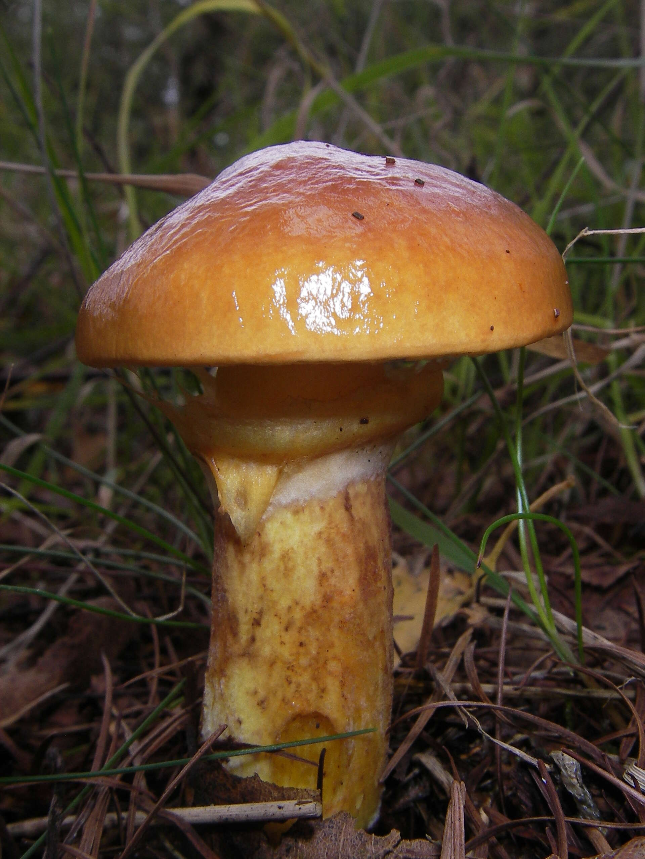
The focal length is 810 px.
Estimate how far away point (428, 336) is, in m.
0.093
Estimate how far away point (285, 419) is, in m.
0.113
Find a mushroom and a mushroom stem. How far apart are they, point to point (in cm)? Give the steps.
Mushroom: pixel (314, 410), depth ≈ 11.3 cm
Mushroom stem: pixel (304, 562), depth ≈ 11.7 cm
Offset across the image ≈ 2.2 cm
Depth offset = 11.7 - 11.3 = 0.4 cm
Distance = √(offset across the image² + depth offset²) = √(2.2² + 0.4²) = 2.2 cm
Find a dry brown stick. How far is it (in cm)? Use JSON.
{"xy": [192, 815], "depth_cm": 11.3}
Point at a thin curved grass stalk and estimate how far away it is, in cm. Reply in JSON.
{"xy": [525, 505], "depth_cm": 12.4}
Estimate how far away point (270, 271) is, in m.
0.094
